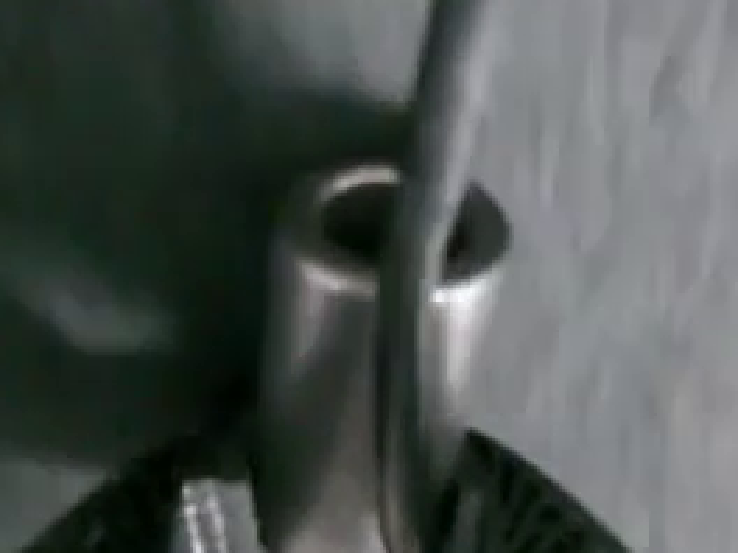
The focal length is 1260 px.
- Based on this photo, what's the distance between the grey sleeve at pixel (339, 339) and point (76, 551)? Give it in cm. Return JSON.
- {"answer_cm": 2.8}
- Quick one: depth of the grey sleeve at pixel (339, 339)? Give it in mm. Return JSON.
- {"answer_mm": 109}
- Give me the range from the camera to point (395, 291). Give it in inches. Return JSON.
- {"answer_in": 4.2}
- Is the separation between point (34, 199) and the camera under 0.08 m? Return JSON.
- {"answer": false}
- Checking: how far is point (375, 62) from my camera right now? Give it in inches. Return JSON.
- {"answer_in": 4.6}
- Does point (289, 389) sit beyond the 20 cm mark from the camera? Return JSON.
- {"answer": false}
